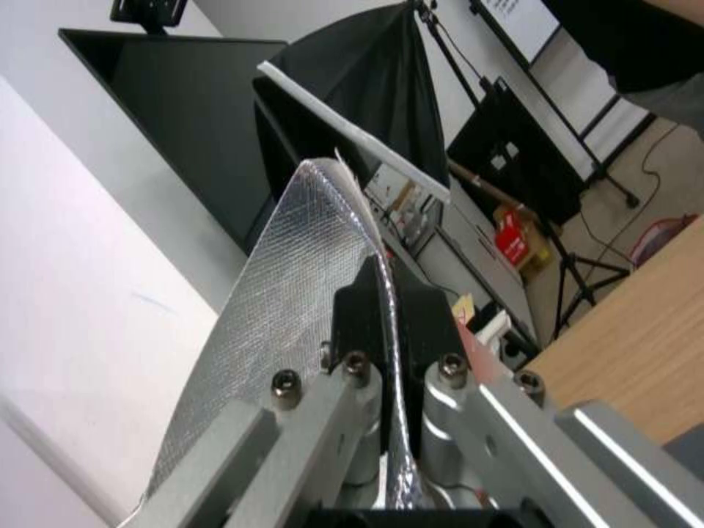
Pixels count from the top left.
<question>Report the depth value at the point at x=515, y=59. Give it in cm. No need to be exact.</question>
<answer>It's about 201 centimetres away.</answer>
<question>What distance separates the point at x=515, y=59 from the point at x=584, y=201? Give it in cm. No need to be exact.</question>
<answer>Straight line: 93 centimetres.</answer>
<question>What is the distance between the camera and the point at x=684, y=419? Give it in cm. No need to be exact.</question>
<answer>The camera is 38 centimetres from the point at x=684, y=419.</answer>
